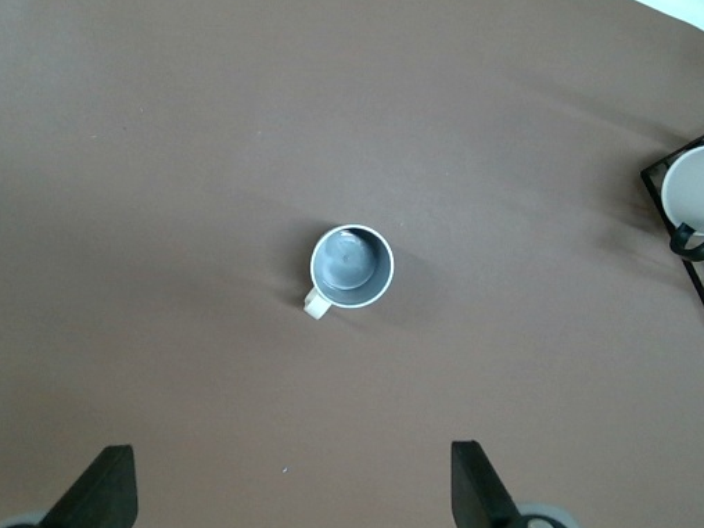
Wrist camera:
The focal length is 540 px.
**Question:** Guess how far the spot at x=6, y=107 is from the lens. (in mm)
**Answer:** 581mm

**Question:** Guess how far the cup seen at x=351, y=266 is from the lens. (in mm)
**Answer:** 620mm

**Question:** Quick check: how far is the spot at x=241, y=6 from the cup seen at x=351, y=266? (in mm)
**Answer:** 318mm

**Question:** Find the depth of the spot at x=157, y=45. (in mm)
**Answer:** 587mm

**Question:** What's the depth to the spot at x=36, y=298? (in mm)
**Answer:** 604mm

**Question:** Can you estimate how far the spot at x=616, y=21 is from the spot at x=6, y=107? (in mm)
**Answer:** 701mm

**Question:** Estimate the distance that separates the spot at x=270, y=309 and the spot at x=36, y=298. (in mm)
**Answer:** 272mm

